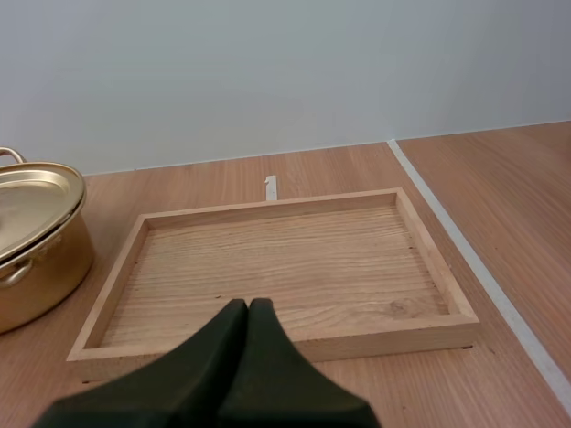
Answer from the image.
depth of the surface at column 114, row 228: 38.0 centimeters.
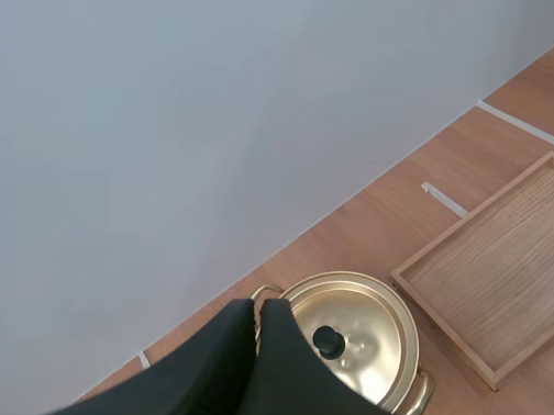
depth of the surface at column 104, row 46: 35.1 centimeters.
